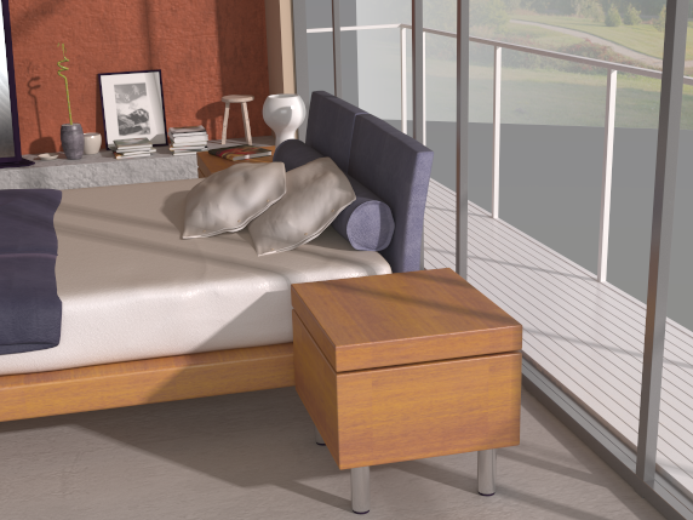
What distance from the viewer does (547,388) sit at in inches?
156

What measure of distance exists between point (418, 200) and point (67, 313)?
128cm

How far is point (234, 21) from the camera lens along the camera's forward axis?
8.02 meters

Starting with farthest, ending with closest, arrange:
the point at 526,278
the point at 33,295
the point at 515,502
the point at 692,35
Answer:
the point at 692,35 → the point at 526,278 → the point at 33,295 → the point at 515,502

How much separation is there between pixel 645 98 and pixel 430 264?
19.0 m

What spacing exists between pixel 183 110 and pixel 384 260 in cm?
458

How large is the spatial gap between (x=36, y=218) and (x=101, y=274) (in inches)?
37.0

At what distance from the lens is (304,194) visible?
411 centimetres

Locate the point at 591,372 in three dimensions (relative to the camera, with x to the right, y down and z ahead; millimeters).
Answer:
(918, 424, 4052)

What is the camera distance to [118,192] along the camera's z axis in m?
5.07

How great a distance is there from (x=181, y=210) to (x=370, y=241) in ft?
3.61

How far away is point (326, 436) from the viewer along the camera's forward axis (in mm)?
3250

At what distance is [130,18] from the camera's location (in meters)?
7.82

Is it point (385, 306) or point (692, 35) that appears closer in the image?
point (385, 306)

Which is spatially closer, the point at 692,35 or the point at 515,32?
the point at 692,35

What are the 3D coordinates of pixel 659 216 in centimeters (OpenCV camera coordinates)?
(87, -12, 304)

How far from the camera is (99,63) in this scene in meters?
7.85

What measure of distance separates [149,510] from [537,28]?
21.9 m

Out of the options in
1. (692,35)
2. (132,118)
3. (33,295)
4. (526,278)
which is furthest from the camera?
(692,35)

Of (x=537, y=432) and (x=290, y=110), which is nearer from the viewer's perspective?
(x=537, y=432)

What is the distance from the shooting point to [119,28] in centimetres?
782

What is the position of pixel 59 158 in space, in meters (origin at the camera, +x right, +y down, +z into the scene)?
(-2.06, -0.73, 7.68)

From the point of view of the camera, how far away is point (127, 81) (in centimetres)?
791
